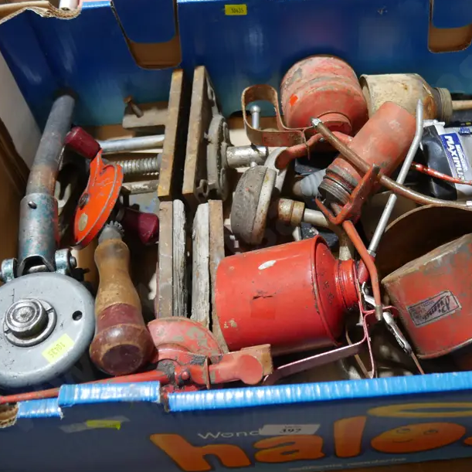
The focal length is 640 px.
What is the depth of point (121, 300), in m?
0.511
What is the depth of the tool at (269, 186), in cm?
61.8
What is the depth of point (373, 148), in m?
0.586
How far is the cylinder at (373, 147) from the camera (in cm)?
61.0
